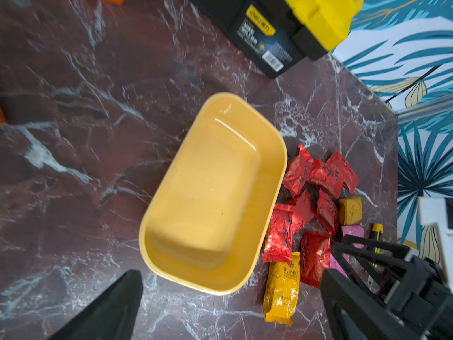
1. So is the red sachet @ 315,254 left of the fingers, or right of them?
right
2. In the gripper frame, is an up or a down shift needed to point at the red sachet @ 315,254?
down
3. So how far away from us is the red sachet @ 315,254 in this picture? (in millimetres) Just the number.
370
